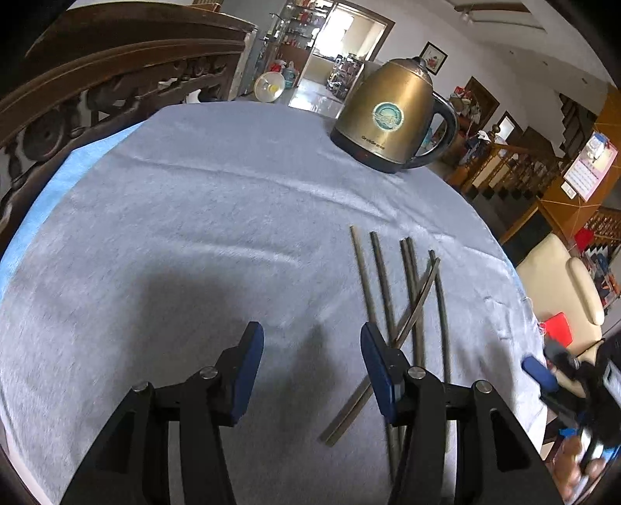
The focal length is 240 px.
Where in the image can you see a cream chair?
(559,287)

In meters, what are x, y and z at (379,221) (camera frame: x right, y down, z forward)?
(0.086, -0.055, 0.281)

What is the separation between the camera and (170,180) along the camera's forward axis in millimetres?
195

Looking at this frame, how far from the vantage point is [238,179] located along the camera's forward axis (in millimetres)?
231

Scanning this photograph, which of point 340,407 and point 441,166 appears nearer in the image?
point 340,407

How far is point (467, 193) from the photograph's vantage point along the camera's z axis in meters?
2.559

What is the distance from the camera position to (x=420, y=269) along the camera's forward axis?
257 mm

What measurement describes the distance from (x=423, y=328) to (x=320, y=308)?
107 millimetres

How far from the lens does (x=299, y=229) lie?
0.219 meters

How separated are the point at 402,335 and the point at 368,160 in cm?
30.6

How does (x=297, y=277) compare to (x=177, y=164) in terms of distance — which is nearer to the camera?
(x=297, y=277)

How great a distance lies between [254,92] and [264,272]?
2461 mm

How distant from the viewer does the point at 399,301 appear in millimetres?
213

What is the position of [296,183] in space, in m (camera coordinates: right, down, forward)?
(-0.016, -0.095, 0.263)

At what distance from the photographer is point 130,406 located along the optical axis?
0.176 ft

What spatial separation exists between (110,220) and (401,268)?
11.21 inches

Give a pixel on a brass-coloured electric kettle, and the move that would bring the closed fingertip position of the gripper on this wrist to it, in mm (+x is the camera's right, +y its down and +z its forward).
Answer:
[395, 116], offset (140, -279, 183)

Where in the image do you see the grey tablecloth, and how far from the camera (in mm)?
(193, 232), 173 mm

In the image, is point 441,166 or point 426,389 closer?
point 426,389

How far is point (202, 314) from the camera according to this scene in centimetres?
14.0
